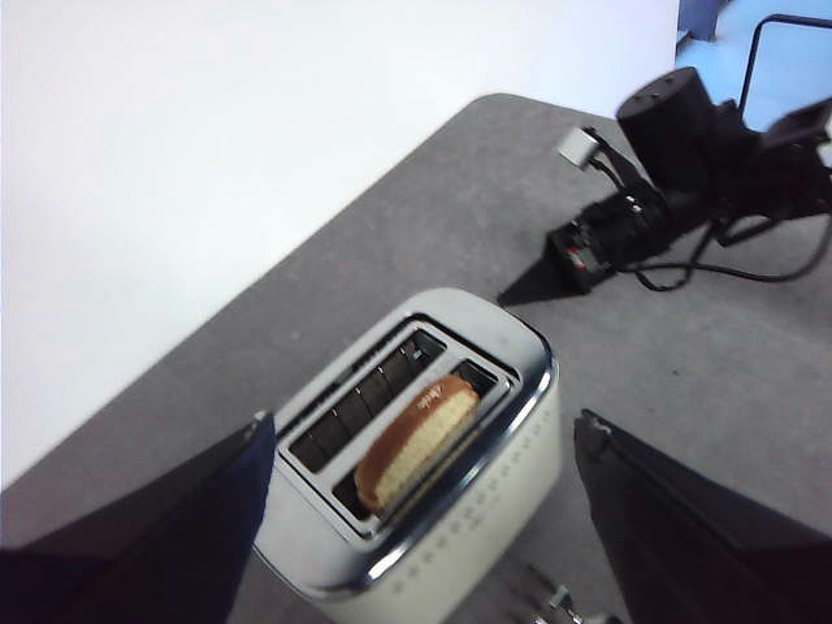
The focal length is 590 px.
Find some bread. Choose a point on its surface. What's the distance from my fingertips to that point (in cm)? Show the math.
Where the fingertips would meet: pixel (425, 431), depth ≈ 13.3 cm
Bread: pixel (416, 442), depth ≈ 37.7 cm
Forward = object depth - fingertip depth = 37.7 - 13.3 = 24.4 cm
Right of the fingertips ≈ -0.6 cm
Down from the fingertips ≈ 5.6 cm
Distance = sqrt(forward^2 + right^2 + down^2) = sqrt(24.4^2 + (-0.6)^2 + 5.6^2) = 25.0 cm
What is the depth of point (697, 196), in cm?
50.5
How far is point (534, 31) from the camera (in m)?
1.067
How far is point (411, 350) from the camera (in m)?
0.495
